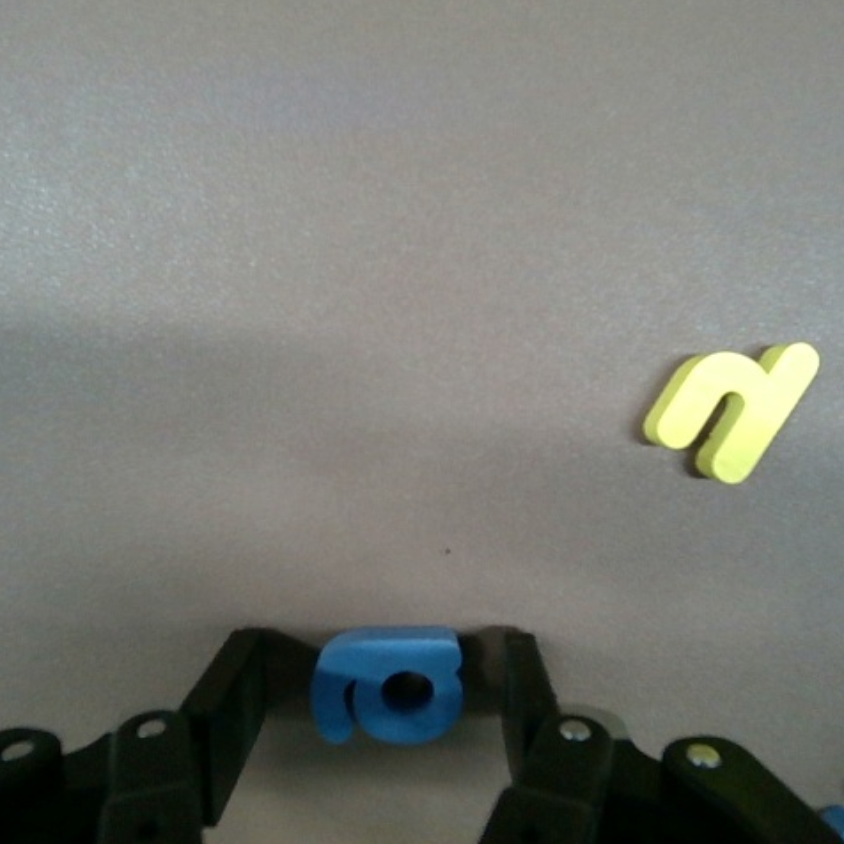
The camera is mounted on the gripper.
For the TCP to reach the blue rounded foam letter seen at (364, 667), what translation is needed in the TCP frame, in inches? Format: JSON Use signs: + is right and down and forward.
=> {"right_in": -0.1, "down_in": -0.5, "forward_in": -0.6}
